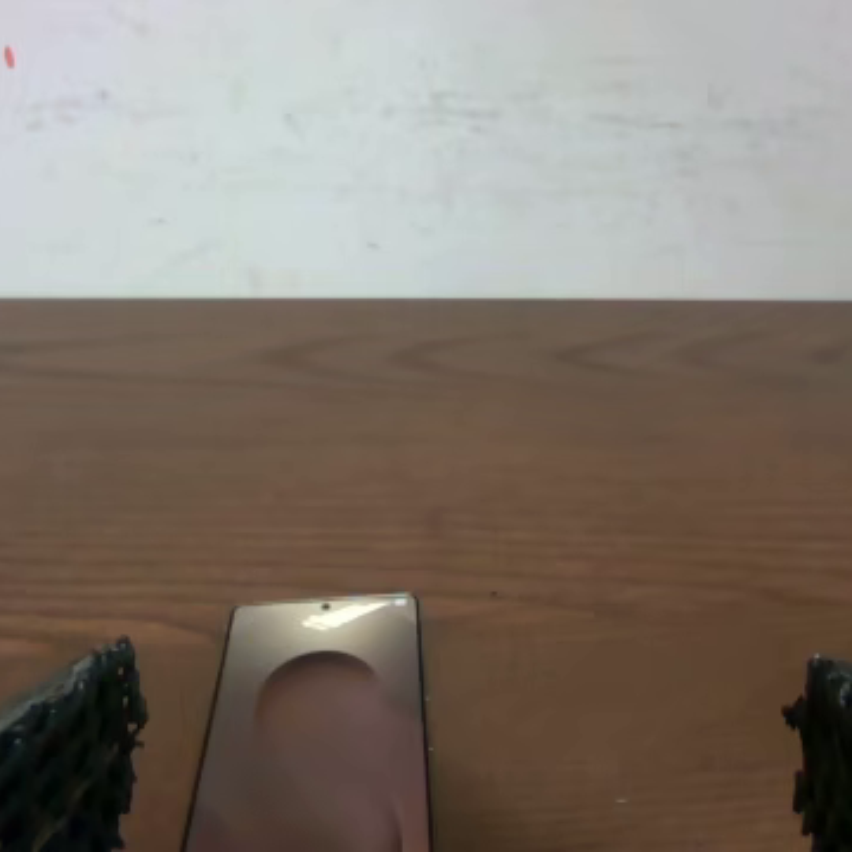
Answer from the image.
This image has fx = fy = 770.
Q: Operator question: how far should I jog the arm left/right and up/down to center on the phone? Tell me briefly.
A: Approximately 6.0 centimeters left and 15.2 centimeters down.
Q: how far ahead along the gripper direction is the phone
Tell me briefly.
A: Close to 12.3 centimeters.
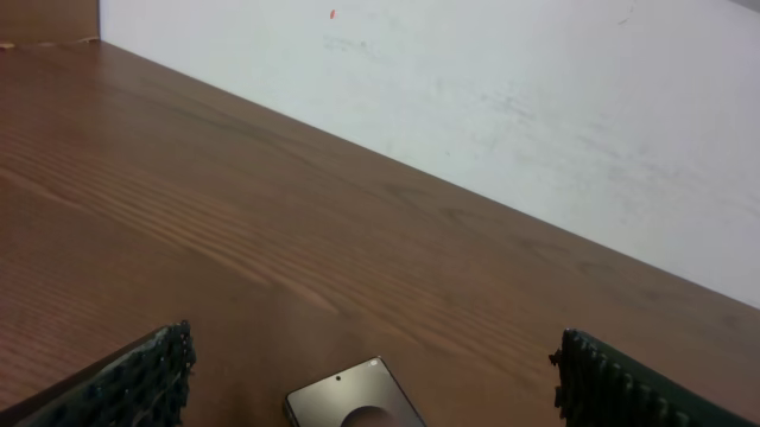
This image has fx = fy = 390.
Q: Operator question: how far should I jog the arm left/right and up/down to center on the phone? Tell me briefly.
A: Approximately 1.8 centimeters left and 14.8 centimeters down.
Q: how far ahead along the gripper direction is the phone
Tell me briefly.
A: Close to 10.2 centimeters.
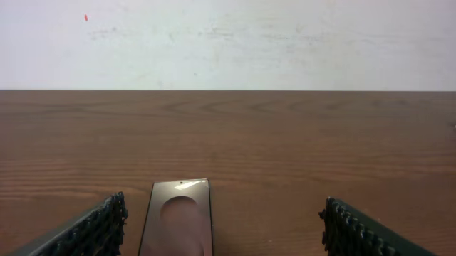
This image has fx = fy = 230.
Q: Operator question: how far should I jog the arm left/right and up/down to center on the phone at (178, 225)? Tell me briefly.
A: Approximately 6.0 centimeters left and 15.0 centimeters down.
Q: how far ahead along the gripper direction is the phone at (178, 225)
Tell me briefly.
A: Close to 12.4 centimeters.
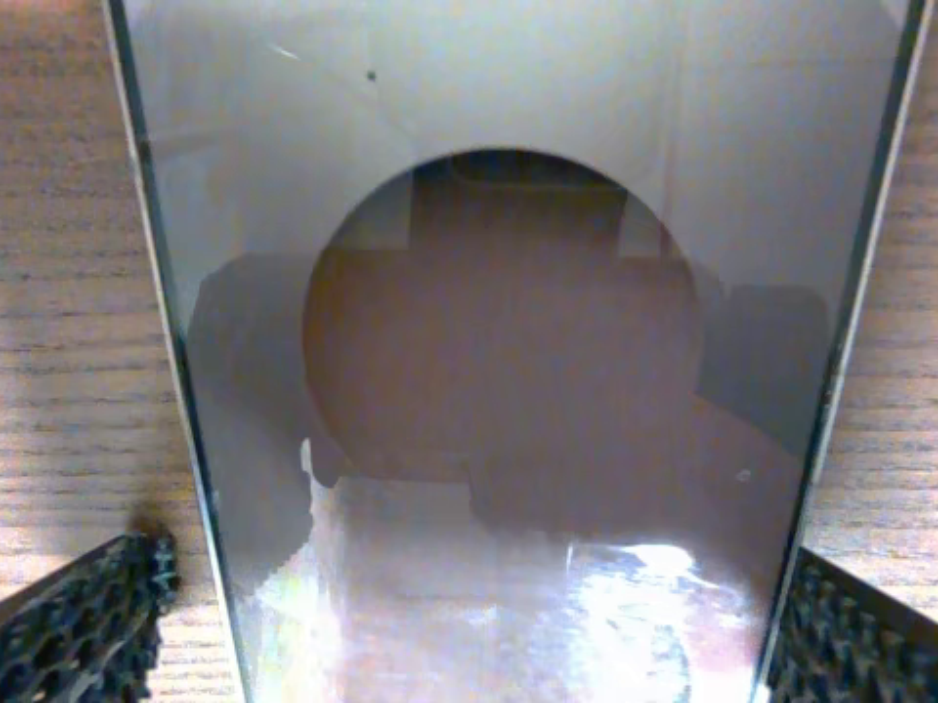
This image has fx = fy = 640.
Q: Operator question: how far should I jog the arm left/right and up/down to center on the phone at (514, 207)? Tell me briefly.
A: Approximately 0.6 centimeters right and 5.5 centimeters up.
